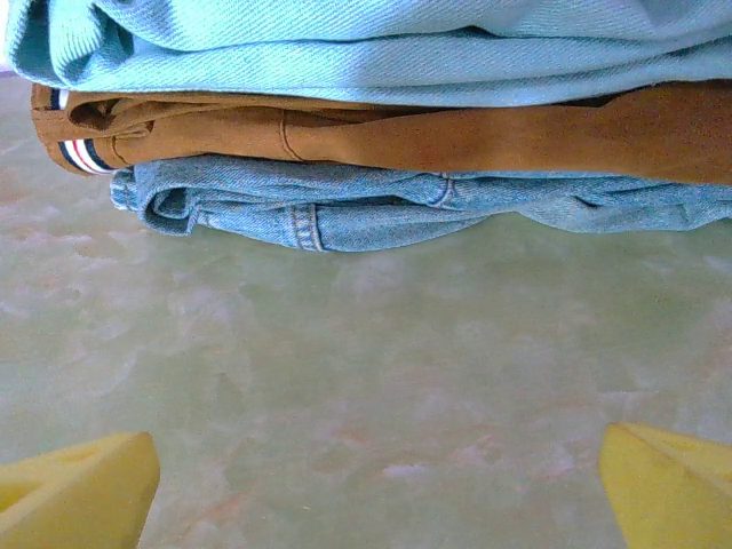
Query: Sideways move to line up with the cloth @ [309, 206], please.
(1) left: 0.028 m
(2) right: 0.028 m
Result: 1
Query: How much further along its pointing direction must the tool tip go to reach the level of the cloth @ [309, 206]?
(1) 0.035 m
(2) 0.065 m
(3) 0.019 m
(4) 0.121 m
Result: 4
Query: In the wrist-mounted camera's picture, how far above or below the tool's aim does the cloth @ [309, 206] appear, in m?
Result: up: 0.017 m
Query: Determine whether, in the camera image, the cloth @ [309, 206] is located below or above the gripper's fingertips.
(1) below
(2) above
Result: 2
